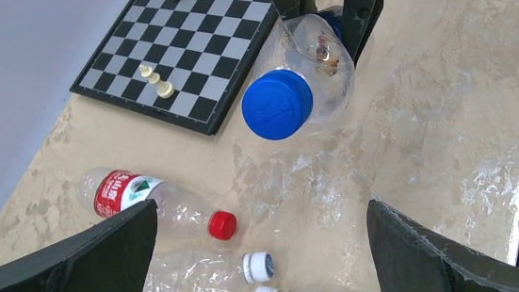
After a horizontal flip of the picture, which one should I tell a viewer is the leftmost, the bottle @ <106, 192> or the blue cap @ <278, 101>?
the blue cap
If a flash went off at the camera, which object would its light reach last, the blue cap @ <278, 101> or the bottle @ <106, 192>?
the bottle
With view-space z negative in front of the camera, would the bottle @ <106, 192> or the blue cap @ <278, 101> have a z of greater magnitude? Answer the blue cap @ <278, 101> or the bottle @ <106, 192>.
the bottle
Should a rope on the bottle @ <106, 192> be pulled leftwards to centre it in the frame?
no
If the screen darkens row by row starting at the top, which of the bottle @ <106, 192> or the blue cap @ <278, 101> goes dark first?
the blue cap
